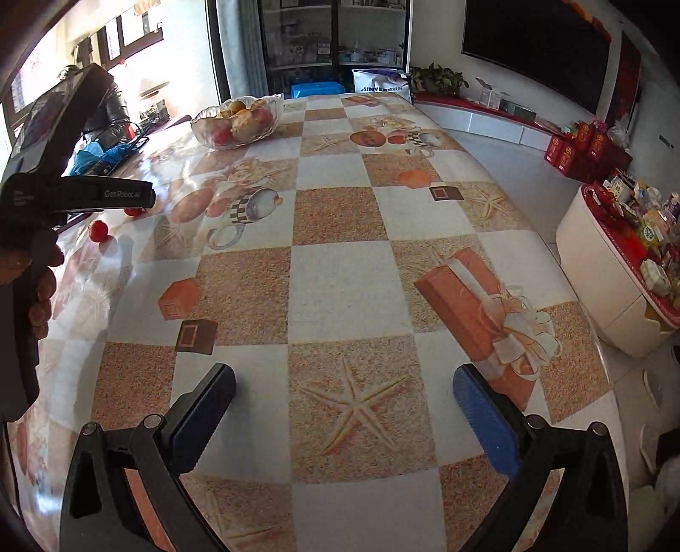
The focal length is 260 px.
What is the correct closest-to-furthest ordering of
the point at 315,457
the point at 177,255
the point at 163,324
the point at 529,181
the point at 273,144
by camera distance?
the point at 315,457 → the point at 163,324 → the point at 177,255 → the point at 273,144 → the point at 529,181

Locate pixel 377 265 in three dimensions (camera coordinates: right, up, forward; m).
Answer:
(0.020, 0.014, 0.150)

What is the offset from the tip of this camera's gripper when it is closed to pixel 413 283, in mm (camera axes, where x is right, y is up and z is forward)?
(38, 40, 12)

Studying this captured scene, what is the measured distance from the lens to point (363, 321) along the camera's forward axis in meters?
0.129

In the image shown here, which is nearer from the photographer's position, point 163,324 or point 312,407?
point 312,407

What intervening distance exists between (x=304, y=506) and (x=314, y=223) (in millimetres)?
163

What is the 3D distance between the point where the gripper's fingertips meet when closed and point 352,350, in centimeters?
1.3

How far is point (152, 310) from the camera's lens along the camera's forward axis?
132mm

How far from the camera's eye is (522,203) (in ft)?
3.714

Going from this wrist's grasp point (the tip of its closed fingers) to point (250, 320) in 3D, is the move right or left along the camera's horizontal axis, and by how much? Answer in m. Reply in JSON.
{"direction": "left", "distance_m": 0.049}

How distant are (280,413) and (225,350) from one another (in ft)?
0.140

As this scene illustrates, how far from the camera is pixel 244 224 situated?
174 millimetres

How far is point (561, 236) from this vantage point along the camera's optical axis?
82.3 centimetres

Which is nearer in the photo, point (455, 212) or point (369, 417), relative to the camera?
point (369, 417)

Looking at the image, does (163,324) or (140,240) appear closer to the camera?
(163,324)

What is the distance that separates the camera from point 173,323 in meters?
0.128

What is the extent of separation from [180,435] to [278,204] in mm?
168

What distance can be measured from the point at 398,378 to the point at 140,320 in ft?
0.504

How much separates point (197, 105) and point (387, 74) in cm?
108.7

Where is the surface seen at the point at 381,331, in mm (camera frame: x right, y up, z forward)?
(19, -20, 125)

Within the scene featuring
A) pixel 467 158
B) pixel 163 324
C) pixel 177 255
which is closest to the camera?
pixel 163 324

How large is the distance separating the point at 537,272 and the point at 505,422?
4.81 inches

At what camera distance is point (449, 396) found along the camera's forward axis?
10.4 cm

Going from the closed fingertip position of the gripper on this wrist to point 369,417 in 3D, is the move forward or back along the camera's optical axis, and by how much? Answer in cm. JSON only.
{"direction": "back", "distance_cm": 2.8}

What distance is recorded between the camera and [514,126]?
4.829 feet

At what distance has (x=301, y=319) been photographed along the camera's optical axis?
0.130 m

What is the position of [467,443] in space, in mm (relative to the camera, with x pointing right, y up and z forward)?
(54, -67, 90)
